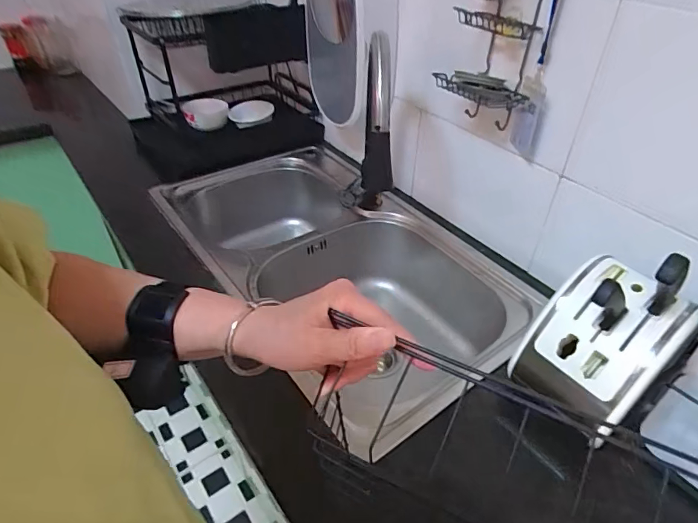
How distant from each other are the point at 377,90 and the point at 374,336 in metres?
0.461

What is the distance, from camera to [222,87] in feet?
3.814

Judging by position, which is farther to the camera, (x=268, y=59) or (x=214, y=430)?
(x=214, y=430)

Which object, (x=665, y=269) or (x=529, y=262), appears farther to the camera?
(x=529, y=262)

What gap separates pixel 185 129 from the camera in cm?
114.0

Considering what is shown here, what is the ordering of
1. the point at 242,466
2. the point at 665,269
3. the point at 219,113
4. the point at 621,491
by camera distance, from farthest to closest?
the point at 242,466
the point at 219,113
the point at 621,491
the point at 665,269

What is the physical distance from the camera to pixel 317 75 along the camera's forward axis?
1.238 meters

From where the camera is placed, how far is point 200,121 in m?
1.126

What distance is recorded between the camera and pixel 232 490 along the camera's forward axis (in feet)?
4.048

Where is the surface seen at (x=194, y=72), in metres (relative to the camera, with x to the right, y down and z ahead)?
(-0.376, -0.469, 1.152)

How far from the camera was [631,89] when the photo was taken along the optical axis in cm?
60.0

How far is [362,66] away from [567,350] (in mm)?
740

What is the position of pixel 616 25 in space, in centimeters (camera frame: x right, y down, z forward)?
(35.0, -30.8, 55.2)

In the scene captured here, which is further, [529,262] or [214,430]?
[214,430]

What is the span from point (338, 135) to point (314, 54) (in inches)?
7.98

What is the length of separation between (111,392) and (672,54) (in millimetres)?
714

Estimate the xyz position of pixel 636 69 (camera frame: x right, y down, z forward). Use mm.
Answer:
(394, -263, 577)

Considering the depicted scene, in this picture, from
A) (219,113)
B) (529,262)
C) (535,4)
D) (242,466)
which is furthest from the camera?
(242,466)

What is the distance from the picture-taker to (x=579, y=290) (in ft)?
1.752

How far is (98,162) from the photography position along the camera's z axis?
1.811 m

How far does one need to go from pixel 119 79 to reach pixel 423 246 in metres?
1.300

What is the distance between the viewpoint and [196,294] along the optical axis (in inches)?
14.14

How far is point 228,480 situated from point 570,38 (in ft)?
4.239
